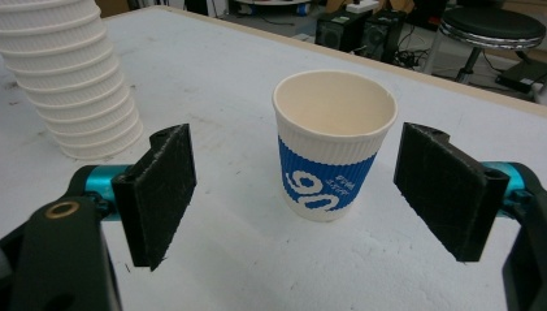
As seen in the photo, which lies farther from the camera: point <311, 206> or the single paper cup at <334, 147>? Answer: Point <311, 206>.
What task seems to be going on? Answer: The gripper seems to be about to grasp a paper cup, perhaps to stack it with the others.
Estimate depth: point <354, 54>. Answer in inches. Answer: 67.1 inches or so.
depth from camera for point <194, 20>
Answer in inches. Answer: 23.2 inches.
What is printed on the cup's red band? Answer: The band is blue, with white markings.
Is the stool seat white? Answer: No, it's black.
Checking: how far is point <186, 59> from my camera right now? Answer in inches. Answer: Approximately 17.3 inches.
